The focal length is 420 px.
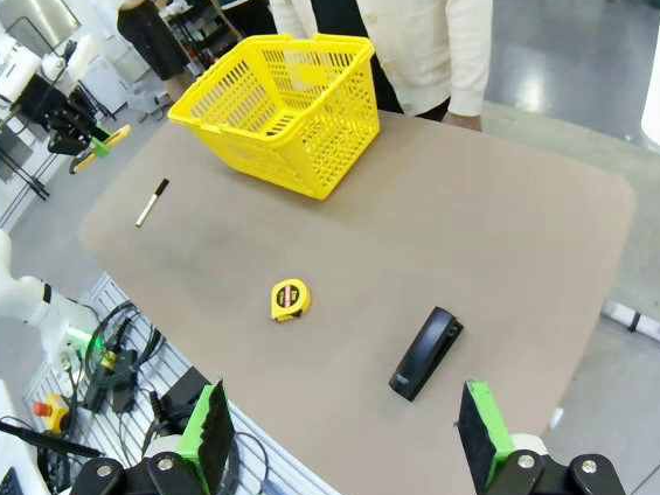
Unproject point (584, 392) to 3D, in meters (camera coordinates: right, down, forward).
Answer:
(0.841, 0.476, 1.168)

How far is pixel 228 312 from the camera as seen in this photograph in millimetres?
685

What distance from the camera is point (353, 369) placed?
0.551 meters

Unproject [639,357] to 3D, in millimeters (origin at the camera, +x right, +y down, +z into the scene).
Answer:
(1058, 371, 1142)

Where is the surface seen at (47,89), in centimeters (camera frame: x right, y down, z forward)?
(-37.0, -20.9, 44.1)

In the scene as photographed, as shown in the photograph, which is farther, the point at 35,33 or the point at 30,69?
the point at 35,33

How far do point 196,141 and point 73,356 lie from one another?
0.638m

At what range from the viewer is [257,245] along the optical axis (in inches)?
29.25

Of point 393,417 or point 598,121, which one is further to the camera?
point 598,121

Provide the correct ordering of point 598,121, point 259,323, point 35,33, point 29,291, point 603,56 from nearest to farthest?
1. point 259,323
2. point 29,291
3. point 598,121
4. point 603,56
5. point 35,33

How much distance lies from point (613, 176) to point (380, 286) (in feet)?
1.329

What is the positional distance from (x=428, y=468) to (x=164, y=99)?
11.568 ft

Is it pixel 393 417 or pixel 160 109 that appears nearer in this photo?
pixel 393 417

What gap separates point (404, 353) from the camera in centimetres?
53.7

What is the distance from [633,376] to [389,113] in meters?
1.183

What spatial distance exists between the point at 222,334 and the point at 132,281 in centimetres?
30.0

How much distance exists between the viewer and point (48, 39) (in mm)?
3189

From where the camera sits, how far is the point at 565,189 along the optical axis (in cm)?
57.0

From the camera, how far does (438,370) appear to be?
50.7 centimetres

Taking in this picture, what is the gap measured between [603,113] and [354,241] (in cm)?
181.2

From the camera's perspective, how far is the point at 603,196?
540 mm

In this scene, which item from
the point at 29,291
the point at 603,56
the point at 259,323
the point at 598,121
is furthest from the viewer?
the point at 603,56

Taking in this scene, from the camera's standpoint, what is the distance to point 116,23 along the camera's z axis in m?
1.802
